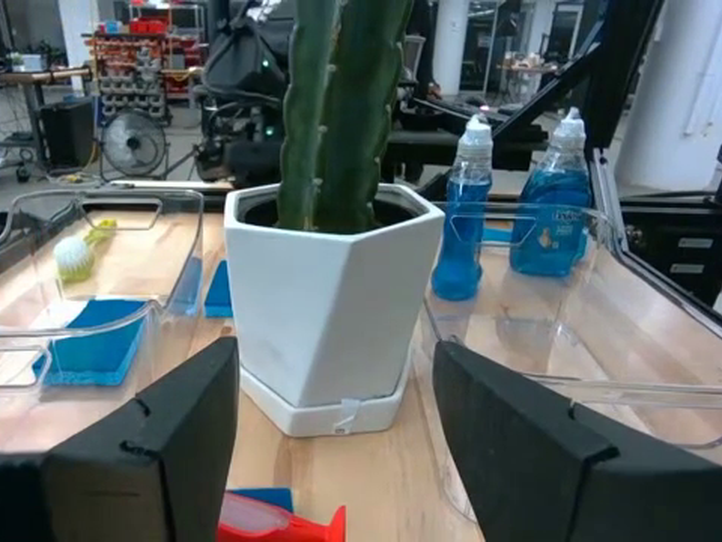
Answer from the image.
How far is the cactus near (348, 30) from the tool's pointing line, up or down, in the wrist camera image in millimetres?
87 mm up
Relative to my gripper, is the blue sponge near (94, 356) on the left or the right?
left
Align with the cactus: left or right?
right
